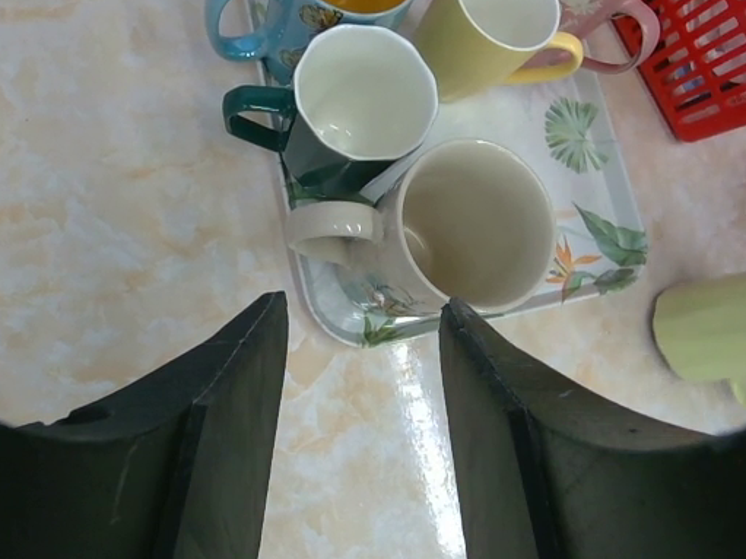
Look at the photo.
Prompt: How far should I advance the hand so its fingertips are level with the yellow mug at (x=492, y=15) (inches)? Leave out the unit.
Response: 12.1

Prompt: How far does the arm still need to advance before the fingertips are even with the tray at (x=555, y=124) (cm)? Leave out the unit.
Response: 32.1

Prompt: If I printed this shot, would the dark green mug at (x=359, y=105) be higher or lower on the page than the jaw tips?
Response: Higher

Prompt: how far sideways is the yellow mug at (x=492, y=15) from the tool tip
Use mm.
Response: right by 95

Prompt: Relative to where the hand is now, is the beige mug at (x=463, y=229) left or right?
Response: right

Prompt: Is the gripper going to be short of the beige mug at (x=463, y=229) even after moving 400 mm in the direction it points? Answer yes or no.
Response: No

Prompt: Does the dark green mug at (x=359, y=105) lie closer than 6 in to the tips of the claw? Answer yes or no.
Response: No

